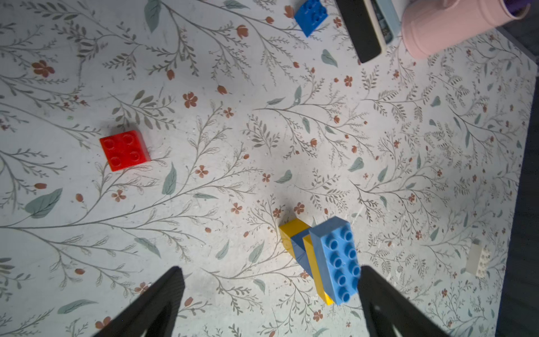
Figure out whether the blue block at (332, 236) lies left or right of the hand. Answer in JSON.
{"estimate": "right"}

